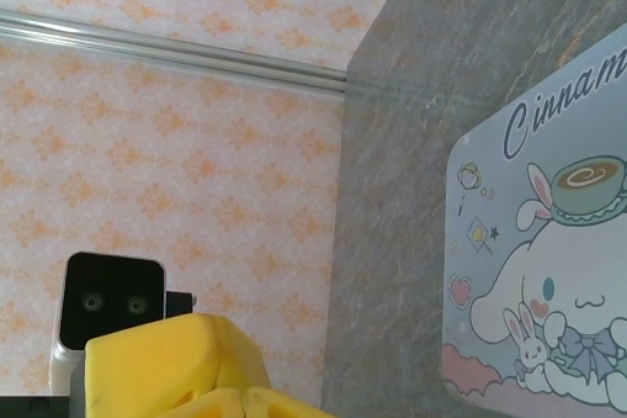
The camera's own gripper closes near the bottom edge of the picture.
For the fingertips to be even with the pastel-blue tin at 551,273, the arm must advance 0.078 meters.
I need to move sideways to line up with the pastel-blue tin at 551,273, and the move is 0.108 meters right.
